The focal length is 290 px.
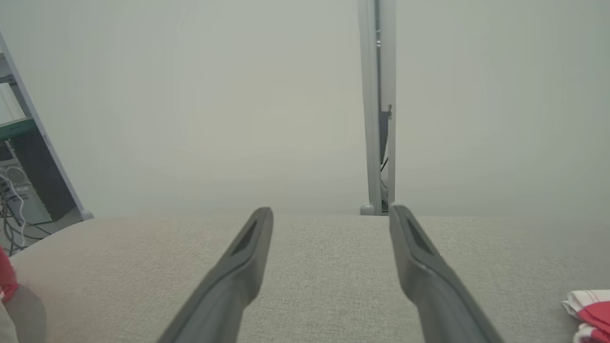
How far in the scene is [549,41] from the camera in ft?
1.781

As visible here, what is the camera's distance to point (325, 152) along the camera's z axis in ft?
2.475

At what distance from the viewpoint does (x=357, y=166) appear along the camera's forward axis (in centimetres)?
74.9

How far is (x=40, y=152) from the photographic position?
5.274 ft

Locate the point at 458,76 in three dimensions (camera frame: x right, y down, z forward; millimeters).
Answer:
(329, -206, 612)

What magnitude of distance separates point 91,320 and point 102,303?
0.025 metres

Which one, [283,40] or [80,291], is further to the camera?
[283,40]

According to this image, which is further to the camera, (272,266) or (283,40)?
(283,40)

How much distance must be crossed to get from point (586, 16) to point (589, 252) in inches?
18.52

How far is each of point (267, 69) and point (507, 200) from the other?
2.189 ft

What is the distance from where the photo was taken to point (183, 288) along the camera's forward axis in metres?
0.364

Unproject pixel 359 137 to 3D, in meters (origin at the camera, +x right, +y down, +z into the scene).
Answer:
(0.133, -0.084, 0.720)

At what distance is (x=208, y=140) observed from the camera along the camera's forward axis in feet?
2.689

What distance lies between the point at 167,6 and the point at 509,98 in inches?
31.39

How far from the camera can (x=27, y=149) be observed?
1530 millimetres

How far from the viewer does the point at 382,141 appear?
725mm

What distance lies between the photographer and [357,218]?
0.496 meters

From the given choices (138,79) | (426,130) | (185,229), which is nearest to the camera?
(185,229)

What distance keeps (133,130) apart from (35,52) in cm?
32.7

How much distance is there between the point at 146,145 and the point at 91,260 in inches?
18.70

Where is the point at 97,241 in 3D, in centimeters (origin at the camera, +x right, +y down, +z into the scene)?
(-37.1, 12.5, 53.3)

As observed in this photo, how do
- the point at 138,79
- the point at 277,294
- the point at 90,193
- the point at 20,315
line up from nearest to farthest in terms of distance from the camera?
1. the point at 277,294
2. the point at 20,315
3. the point at 138,79
4. the point at 90,193

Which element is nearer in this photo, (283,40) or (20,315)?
(20,315)
